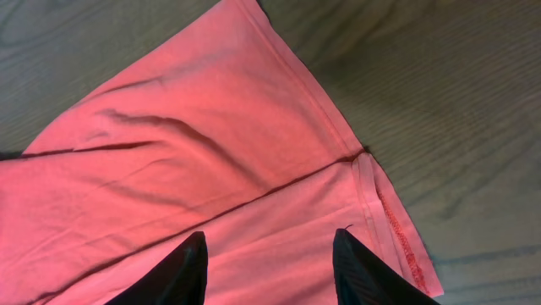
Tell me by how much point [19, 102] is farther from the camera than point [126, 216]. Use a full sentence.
Subtracting the depth of point [126, 216] from that of point [19, 102] gives 5.6cm.
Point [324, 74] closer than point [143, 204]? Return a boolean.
true
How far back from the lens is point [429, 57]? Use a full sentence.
Point [429, 57] is at a depth of 25.0cm.
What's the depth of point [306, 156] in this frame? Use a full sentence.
From the viewpoint of this photo, point [306, 156] is 27.3cm away.
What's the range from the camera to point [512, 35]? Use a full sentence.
The distance from the camera to point [512, 35] is 23.5cm.
